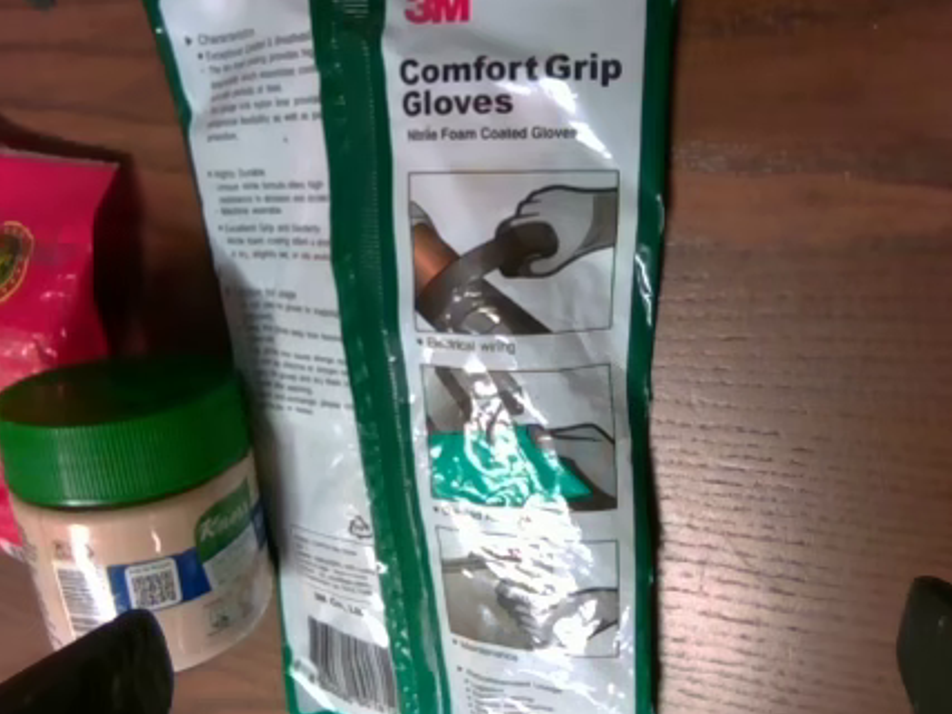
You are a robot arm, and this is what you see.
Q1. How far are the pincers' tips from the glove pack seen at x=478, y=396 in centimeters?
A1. 10 cm

